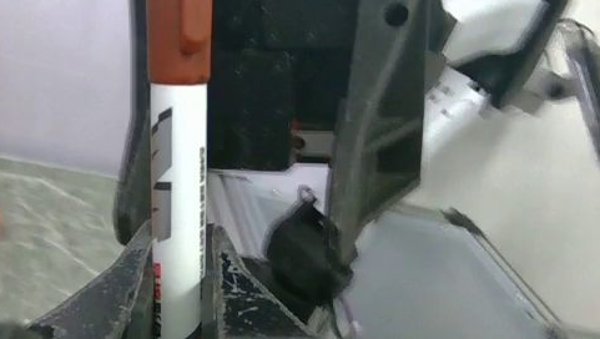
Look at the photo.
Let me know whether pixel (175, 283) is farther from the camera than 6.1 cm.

yes

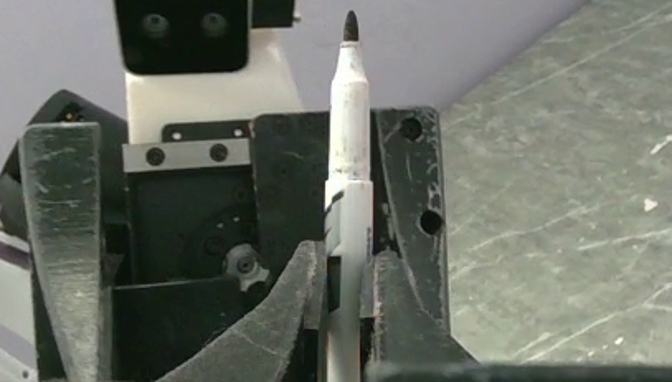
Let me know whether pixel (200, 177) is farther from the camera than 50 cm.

no

